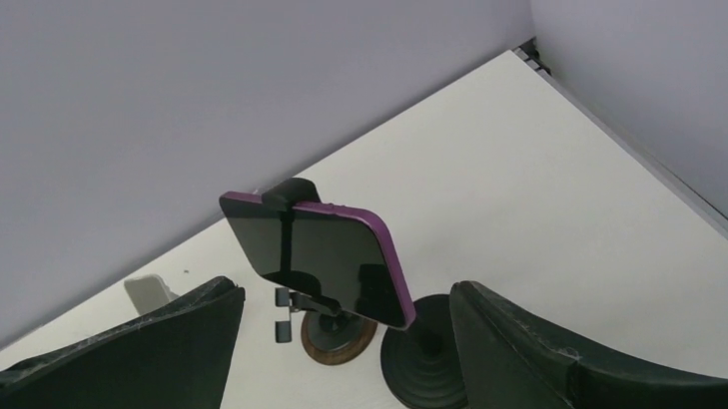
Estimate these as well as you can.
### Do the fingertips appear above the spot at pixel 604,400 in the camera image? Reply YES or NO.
YES.

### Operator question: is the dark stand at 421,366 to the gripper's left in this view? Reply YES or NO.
NO.

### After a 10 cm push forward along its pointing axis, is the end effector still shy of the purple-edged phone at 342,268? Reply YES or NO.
NO.

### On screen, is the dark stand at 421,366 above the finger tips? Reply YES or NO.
NO.

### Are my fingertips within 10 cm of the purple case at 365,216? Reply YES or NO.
YES.

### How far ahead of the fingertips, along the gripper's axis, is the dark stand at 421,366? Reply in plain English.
Along the tool axis, the dark stand at 421,366 sits beyond the tool tip by 77 mm.

